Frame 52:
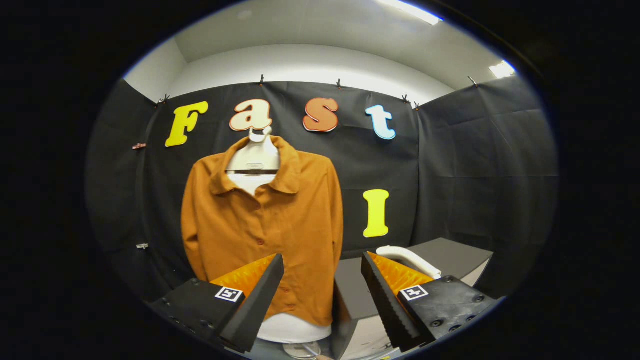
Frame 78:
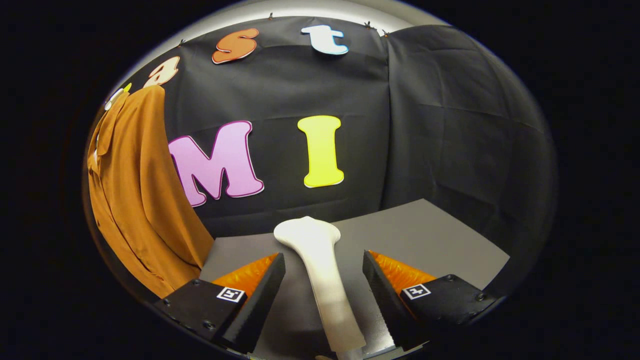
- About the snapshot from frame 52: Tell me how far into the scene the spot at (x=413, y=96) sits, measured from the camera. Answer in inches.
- 42.8 inches.
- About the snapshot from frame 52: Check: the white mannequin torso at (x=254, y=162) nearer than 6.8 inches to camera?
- Nope
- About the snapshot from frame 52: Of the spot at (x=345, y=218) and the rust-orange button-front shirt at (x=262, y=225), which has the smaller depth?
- The rust-orange button-front shirt at (x=262, y=225) is closer to the camera.
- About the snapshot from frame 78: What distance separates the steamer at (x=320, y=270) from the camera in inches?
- Depth: 6.9 inches.
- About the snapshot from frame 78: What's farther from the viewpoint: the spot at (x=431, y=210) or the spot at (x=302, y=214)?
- the spot at (x=302, y=214)
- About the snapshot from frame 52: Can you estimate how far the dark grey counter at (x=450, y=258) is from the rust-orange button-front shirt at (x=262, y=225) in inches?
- Roughly 23.6 inches in a straight line.
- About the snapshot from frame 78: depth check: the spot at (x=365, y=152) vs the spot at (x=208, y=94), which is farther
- I'd go with the spot at (x=365, y=152).
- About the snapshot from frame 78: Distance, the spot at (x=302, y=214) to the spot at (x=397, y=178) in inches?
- Straight line: 21.0 inches.
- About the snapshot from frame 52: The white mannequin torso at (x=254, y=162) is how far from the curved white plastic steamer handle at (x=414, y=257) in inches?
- About 20.9 inches.
